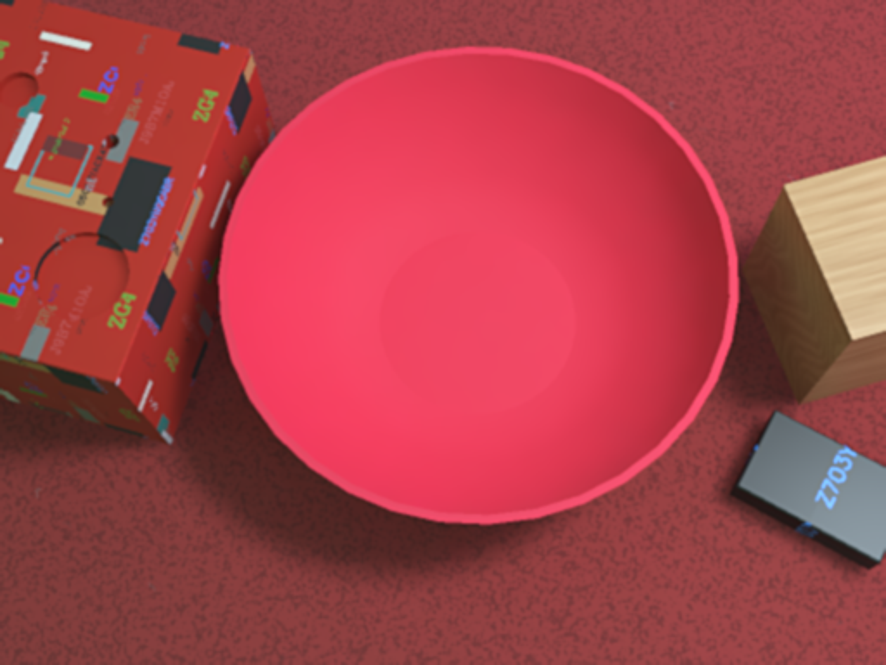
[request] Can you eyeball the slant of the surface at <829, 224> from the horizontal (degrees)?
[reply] 0
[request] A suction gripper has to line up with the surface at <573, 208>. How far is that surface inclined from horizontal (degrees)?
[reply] 37
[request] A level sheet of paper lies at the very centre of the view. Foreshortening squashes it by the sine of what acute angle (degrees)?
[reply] 69
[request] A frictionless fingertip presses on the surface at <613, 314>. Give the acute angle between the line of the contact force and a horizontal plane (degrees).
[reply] 55
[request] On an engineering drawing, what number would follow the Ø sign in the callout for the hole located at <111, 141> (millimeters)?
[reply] 6
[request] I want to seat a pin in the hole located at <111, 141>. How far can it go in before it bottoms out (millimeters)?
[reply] 8
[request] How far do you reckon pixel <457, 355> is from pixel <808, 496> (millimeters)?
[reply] 145
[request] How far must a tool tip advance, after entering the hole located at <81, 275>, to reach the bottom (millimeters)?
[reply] 3
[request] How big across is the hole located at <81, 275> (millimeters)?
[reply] 34
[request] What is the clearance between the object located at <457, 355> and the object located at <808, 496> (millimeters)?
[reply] 41
